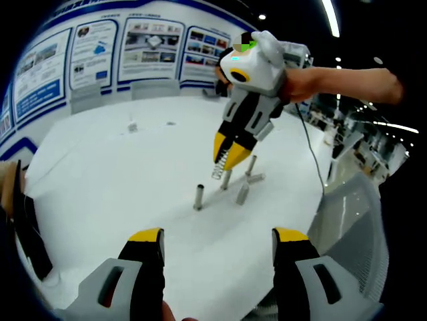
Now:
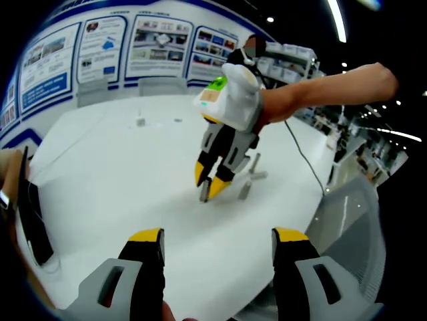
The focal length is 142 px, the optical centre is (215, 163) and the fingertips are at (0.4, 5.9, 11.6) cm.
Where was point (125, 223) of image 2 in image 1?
[123, 234]
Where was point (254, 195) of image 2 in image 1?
[252, 197]
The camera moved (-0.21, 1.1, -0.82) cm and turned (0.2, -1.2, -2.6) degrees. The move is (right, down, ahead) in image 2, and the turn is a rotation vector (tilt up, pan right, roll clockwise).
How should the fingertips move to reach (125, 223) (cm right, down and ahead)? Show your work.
Same point in image 1: (123, 234)
Lens distortion: too large to triangulate
Estimated depth ~ 19.2 cm
Right of the camera ~ -15.5 cm
Down from the camera ~ 10.1 cm
From the fingertips = (right, down, depth) - fingertips = (-15.5, 10.1, 19.2) - (0.4, 5.9, 11.6) = (-15.9, 4.2, 7.6) cm
Between the fingers? no
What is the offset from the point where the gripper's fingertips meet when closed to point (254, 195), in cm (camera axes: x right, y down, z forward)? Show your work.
Same point in image 1: (252, 197)
Lens distortion: small
With the camera's turn undone = (252, 197) rotated by (-0.2, 1.2, 2.6) degrees = (254, 199)
Parallax in y = 199 - 195 = 4 px, too small to triangulate
Estimated depth ~ 31.5 cm
Right of the camera ~ 8.9 cm
Down from the camera ~ 7.2 cm
From the fingertips = (right, down, depth) - fingertips = (8.9, 7.2, 31.5) - (0.4, 5.9, 11.6) = (8.5, 1.3, 19.9) cm
Between the fingers? no
